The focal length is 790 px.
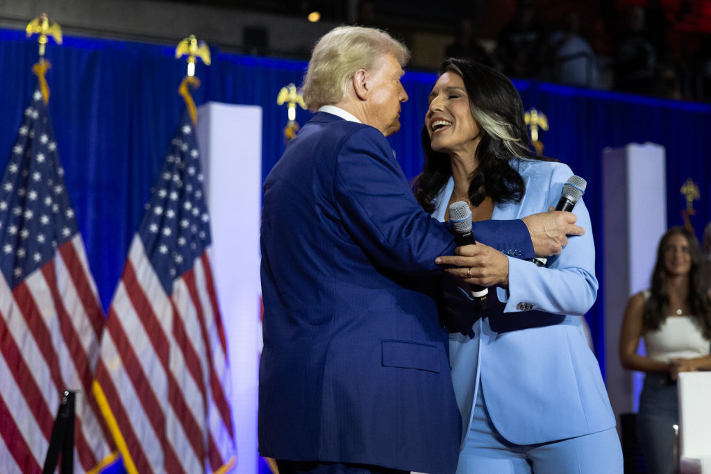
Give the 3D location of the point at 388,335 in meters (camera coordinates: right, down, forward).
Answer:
(0.07, 0.21, 1.65)

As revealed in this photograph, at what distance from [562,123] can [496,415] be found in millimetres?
6608

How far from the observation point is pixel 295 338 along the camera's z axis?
1.68m

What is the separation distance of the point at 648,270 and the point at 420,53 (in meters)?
4.97

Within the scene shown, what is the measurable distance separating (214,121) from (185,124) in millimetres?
210

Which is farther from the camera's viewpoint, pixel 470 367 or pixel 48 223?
pixel 48 223

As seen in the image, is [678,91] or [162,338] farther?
[678,91]

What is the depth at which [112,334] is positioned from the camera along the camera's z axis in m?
4.78

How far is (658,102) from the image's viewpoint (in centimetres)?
859

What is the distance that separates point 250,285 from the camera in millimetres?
5250

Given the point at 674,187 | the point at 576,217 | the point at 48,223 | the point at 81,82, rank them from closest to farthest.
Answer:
the point at 576,217 → the point at 48,223 → the point at 81,82 → the point at 674,187

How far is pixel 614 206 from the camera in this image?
283 inches

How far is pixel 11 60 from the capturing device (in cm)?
582

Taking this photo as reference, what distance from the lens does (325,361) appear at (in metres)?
1.61

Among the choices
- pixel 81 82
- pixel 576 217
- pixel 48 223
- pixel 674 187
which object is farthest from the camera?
pixel 674 187

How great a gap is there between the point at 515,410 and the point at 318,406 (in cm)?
49

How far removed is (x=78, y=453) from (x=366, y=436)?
3859mm

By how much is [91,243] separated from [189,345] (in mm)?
1578

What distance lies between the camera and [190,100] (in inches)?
201

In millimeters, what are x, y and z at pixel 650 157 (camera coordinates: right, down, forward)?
(2660, -714, 7152)

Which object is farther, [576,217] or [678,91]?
[678,91]

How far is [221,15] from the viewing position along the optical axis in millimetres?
8977

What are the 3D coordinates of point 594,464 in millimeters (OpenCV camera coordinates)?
(531, 507, 1764)
